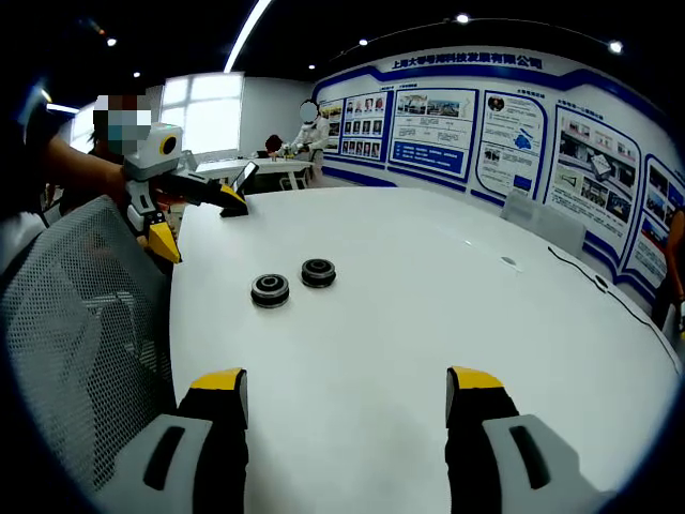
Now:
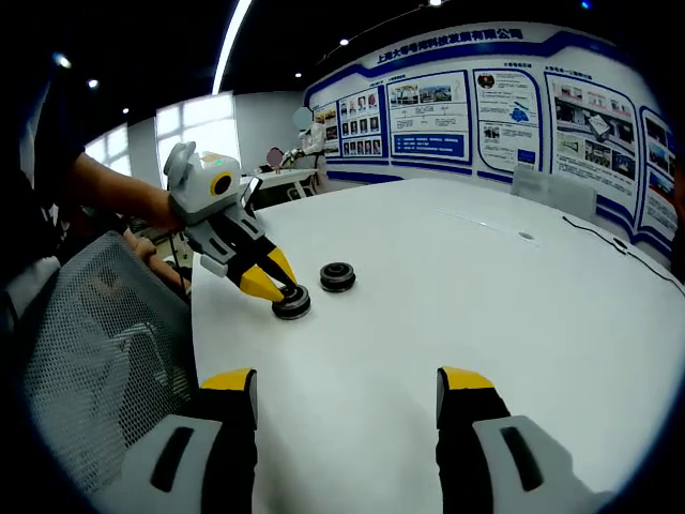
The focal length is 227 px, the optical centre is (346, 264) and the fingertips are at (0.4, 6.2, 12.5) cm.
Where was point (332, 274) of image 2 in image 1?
[313, 270]
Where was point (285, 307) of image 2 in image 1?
[263, 295]
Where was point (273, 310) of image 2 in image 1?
[252, 296]
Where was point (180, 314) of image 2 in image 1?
[160, 287]
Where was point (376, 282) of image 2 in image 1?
[356, 283]
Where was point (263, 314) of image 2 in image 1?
[242, 299]
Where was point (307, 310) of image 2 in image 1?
[285, 300]
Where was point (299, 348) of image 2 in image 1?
[275, 339]
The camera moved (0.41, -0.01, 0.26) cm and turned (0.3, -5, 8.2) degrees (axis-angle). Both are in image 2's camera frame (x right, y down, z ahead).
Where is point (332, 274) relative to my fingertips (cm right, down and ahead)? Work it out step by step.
Same point in image 1: (313, 270)
Lens distortion: small
With the camera's turn undone = (313, 270) rotated by (-0.3, 5, -8.2) degrees = (334, 274)
Shift in x = 334 - 332 = 2 px, too small to triangulate
Estimated depth: about 27.1 cm
Right of the camera = (x - centre x) * depth / focal length = (332 - 346) * 27.1 / 227 = -1.7 cm
Down from the camera = (y - centre y) * depth / focal length = (274 - 264) * 27.1 / 227 = 1.2 cm
Offset = (right, down, depth) - fingertips = (-1.7, 1.2, 27.1) - (0.4, 6.2, 12.5) = (-2.1, -5.0, 14.6) cm
Would the fingertips close on that exact spot? no
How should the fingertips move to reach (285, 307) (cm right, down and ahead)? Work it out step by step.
Same point in image 1: (263, 295)
Lens distortion: small
With the camera's turn undone = (263, 295) rotated by (-0.3, 5, -8.2) degrees = (290, 305)
Shift in x = 290 - 285 = 5 px, too small to triangulate
Estimated depth: about 22.4 cm
Right of the camera: about -6.3 cm
Down from the camera: about 4.4 cm
Offset = (right, down, depth) - fingertips = (-6.3, 4.4, 22.4) - (0.4, 6.2, 12.5) = (-6.7, -1.8, 9.9) cm
Would the fingertips close on that exact spot? no
